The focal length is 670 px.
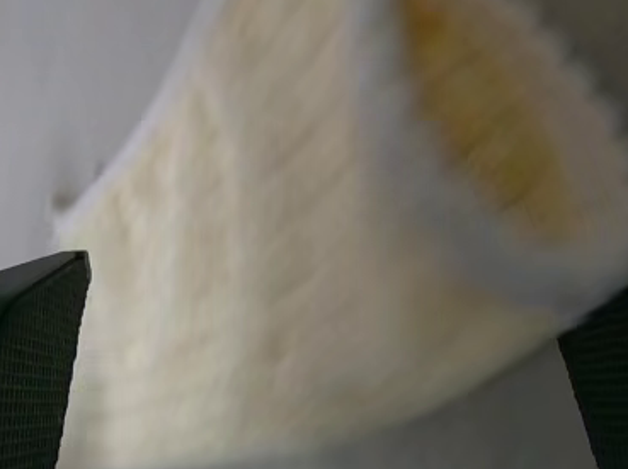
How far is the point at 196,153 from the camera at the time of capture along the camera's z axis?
17.9 cm

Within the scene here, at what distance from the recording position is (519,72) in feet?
0.320

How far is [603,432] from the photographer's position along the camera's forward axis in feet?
0.289

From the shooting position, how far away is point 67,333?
0.299ft

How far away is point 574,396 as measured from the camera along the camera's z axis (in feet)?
0.326

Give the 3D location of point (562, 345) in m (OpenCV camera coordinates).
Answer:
(0.033, 0.015, 0.096)

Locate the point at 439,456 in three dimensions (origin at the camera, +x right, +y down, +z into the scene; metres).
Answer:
(0.022, 0.040, 0.126)

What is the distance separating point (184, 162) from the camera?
0.186m

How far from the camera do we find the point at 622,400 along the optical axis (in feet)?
0.278

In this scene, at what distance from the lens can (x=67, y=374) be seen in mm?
90
